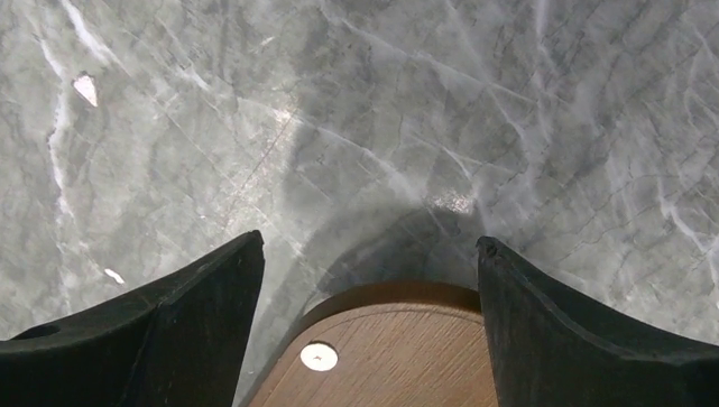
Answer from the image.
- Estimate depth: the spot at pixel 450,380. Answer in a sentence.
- Its depth is about 154 millimetres.
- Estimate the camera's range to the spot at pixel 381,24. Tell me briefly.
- About 132 millimetres.
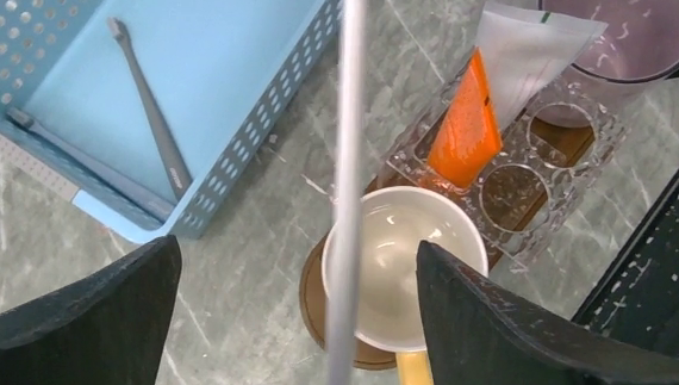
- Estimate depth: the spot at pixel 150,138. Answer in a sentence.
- Its depth is about 406 millimetres.
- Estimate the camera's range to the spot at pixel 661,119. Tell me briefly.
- About 399 millimetres.
